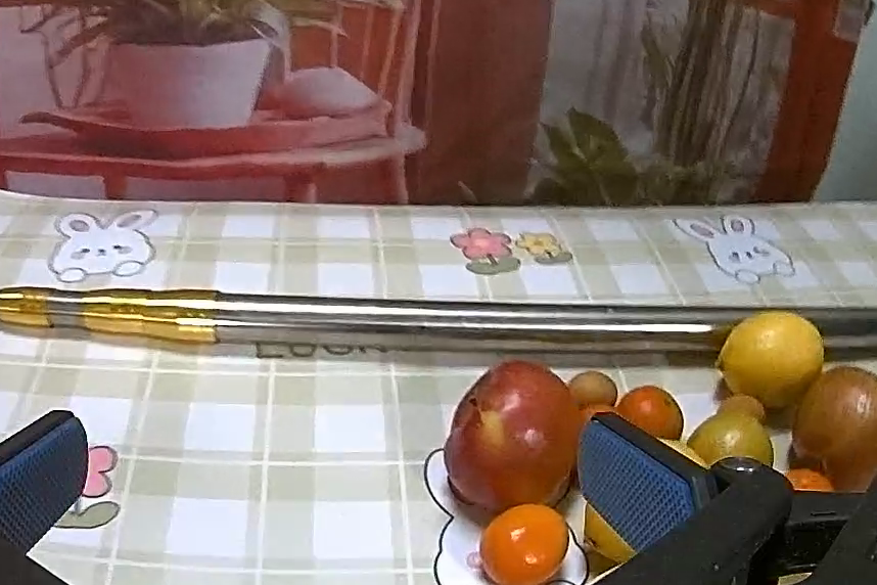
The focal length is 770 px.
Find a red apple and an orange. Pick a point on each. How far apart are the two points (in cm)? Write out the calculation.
Red apple: at (516, 426), depth: about 31.2 cm
Orange: at (527, 542), depth: about 28.6 cm
Gap across the image: about 4.3 cm
Depth gap = 31.2 - 28.6 = 2.6 cm
Total distance = sqrt(gap across the image^2 + depth gap^2) = sqrt(4.3^2 + 2.6^2) = 5.0 cm
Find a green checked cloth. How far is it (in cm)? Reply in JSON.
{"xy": [255, 492], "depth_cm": 34.4}
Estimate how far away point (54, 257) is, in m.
0.491
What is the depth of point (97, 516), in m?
0.326
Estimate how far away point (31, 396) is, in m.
0.386
